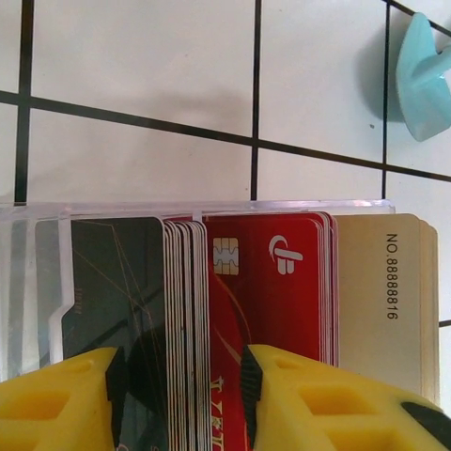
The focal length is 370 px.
(1) What's the distance to the light-blue scoop @ (423, 89) from the camera position in centimeters?
Solution: 22.3
(2) Do you need to move left to be aligned with the light-blue scoop @ (423, 89)? True or false?
Solution: false
